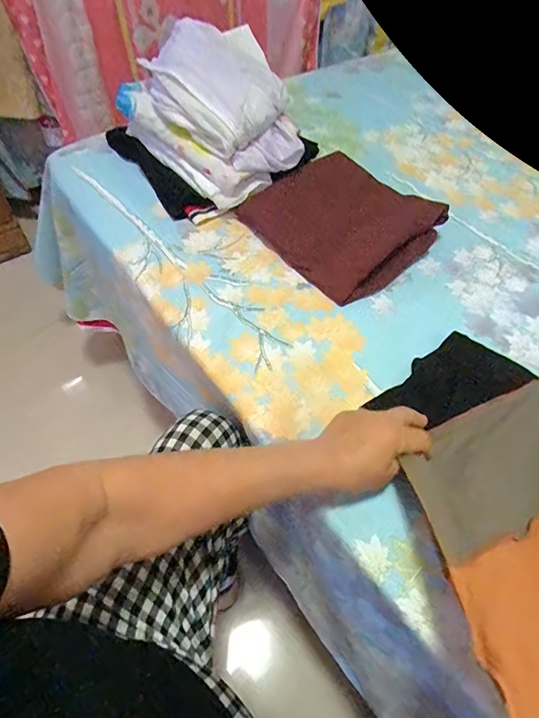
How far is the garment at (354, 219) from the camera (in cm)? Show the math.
Edge pixels: (290, 172), (409, 267)
Real size ~ 22.5 cm
Size in the image = sqrt((409 - 290)**2 + (267 - 172)**2) = 152 px
Focal length ~ 430 px
Distance = focal length * real size / size in the image = 430 * 22.5 / 152 = 63.7 cm
